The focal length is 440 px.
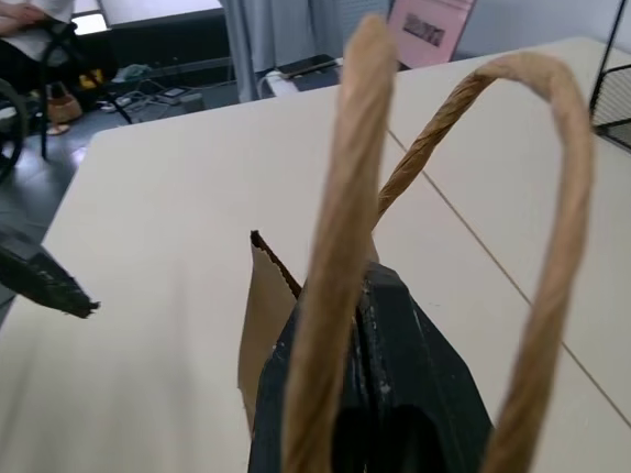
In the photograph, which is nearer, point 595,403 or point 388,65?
point 388,65

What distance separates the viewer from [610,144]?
42.9 cm

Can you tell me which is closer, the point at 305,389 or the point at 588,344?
the point at 305,389

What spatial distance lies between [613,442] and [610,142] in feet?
1.050

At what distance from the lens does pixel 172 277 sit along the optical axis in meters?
0.341

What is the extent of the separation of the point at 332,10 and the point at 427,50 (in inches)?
14.88

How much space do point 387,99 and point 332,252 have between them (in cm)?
2.9

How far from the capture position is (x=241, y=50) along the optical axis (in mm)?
1185

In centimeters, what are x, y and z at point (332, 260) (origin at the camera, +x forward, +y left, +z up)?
(7.0, -0.3, -0.4)

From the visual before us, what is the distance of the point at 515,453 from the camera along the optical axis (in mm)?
67

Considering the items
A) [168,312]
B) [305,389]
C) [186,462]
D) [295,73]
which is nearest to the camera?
[305,389]

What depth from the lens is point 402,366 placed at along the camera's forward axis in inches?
2.54

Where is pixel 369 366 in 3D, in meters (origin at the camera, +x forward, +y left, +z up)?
(0.067, -0.008, -0.020)

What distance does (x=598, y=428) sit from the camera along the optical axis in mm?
228

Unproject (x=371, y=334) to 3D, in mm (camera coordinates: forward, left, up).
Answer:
(70, -9, -16)

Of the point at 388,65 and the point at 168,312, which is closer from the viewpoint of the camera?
the point at 388,65

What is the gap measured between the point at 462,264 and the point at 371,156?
0.278 metres

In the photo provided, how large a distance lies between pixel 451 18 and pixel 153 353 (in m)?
0.855

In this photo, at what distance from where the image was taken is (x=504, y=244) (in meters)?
0.340

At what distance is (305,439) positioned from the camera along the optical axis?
62 mm

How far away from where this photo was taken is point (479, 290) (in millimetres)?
308

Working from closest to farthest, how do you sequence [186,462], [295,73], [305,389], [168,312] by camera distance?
[305,389] → [186,462] → [168,312] → [295,73]

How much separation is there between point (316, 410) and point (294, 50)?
1.204m
